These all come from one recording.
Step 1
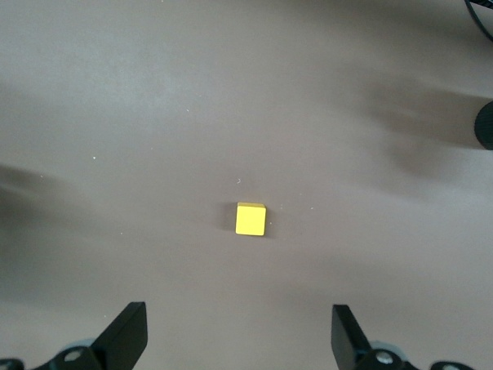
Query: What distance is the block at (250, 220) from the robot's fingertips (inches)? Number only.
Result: 15.2
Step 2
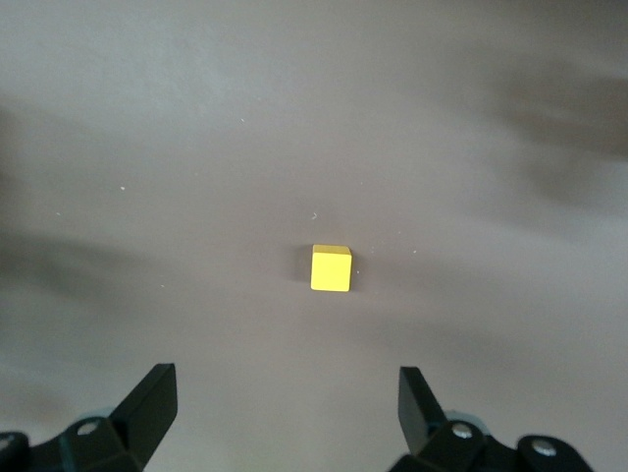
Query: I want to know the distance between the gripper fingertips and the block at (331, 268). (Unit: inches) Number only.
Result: 12.7
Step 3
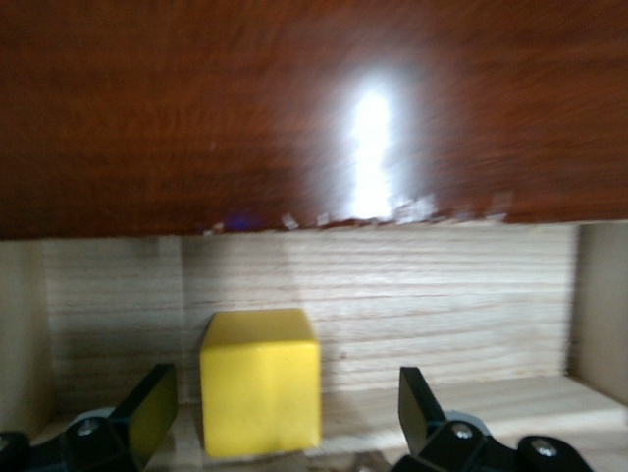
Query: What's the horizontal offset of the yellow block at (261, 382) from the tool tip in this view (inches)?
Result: left 0.5
